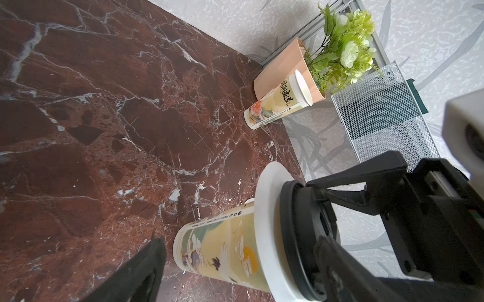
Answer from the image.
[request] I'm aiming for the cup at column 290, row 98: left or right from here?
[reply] Right.
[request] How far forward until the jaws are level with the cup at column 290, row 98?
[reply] 35.2 cm.
